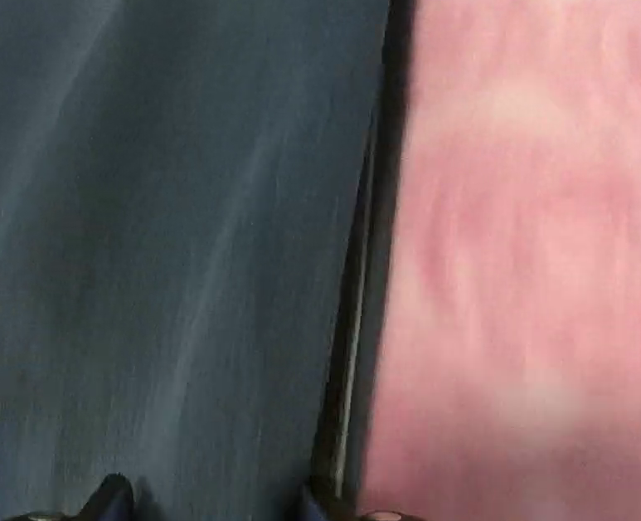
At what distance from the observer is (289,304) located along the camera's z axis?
17.3 cm

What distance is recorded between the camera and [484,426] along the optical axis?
0.177 m

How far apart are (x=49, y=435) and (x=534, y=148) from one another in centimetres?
18.7

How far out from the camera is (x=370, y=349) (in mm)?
181

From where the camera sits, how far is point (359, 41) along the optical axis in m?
0.200

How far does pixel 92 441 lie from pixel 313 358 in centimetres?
6.9

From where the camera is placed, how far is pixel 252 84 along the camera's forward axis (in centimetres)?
19.8

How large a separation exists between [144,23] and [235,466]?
0.510 ft

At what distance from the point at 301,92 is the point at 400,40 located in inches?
1.92

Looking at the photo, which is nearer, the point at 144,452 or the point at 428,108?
the point at 144,452

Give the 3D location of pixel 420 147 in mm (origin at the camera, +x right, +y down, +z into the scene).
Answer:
(34, -38, 204)

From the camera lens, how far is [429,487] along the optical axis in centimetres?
17.0

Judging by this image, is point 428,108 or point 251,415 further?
point 428,108

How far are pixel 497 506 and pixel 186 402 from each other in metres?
0.097

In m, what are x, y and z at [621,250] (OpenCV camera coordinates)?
(0.104, -0.006, 0.194)

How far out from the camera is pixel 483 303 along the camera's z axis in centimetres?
19.0

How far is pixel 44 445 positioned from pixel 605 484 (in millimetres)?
175

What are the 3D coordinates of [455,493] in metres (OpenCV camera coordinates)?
(0.042, 0.067, 0.169)

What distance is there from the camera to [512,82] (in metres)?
0.214

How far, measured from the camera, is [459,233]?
0.643ft
